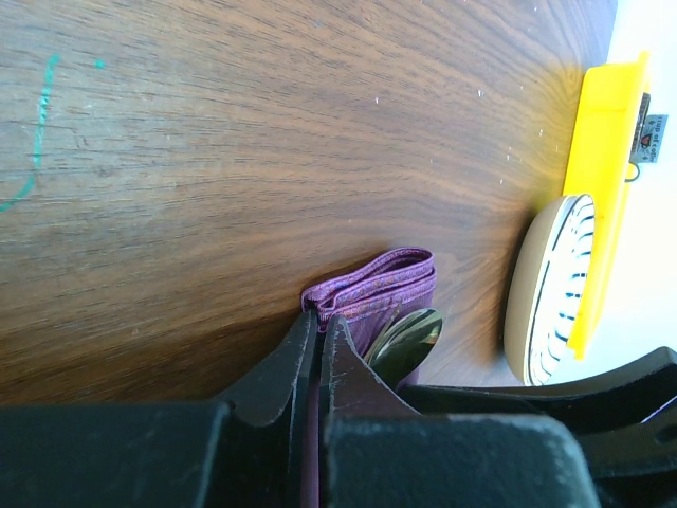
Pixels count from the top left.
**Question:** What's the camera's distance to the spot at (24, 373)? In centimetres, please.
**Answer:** Approximately 8.3cm

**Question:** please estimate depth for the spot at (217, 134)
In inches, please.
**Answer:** Approximately 4.2in

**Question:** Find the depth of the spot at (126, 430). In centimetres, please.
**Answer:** Approximately 3.2cm

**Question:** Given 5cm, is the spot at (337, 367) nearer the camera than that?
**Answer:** No

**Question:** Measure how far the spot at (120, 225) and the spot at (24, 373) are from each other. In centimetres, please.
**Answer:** Approximately 3.5cm

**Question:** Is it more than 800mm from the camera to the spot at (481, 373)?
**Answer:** No

